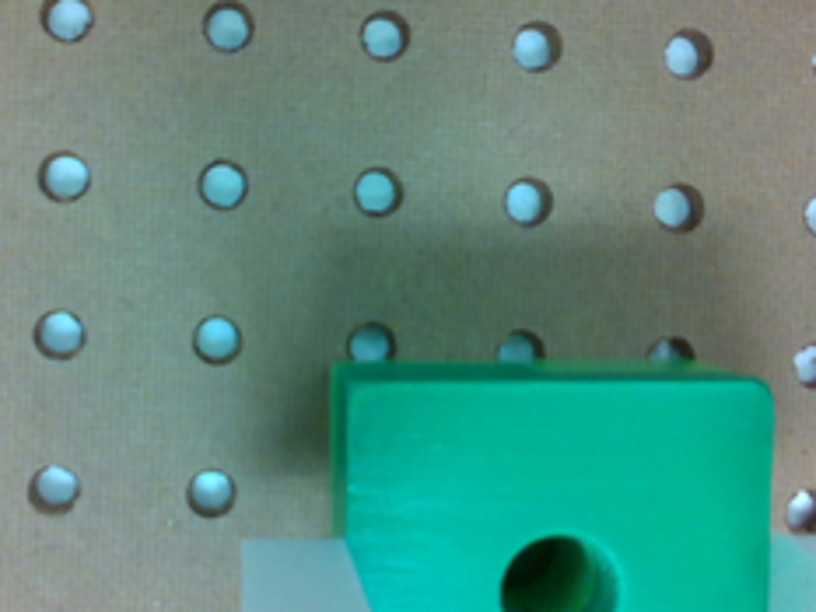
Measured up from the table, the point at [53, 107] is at zero centimetres.
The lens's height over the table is eighteen centimetres.
